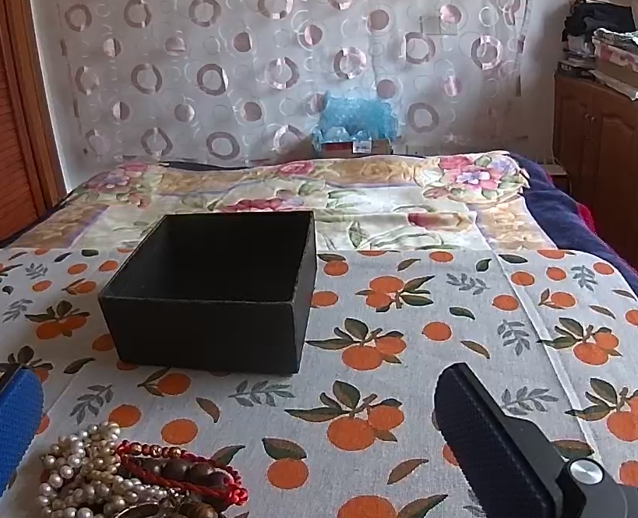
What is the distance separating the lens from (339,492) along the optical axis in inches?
8.77

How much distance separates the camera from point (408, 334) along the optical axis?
331mm

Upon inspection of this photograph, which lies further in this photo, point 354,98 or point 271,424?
point 354,98

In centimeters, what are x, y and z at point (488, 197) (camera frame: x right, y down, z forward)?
(47.2, -16.2, 126.2)

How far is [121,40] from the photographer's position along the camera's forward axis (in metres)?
1.933

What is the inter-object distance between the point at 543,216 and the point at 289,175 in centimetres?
74.6

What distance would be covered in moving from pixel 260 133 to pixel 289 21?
53.8cm

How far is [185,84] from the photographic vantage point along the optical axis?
204.2 cm

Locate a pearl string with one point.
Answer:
(77,470)

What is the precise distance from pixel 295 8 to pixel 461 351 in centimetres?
195.6

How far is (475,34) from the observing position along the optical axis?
1882 mm

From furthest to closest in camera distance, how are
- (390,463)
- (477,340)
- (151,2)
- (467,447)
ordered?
(151,2) > (477,340) > (390,463) > (467,447)

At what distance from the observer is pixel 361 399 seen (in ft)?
0.920

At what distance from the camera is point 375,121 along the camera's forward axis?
6.688 ft

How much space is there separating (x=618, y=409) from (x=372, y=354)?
17.1 cm

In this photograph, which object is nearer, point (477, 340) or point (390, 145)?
point (477, 340)

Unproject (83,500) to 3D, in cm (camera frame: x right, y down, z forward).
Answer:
(-10.8, 12.0, 19.1)

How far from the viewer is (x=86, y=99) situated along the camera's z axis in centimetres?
206.1
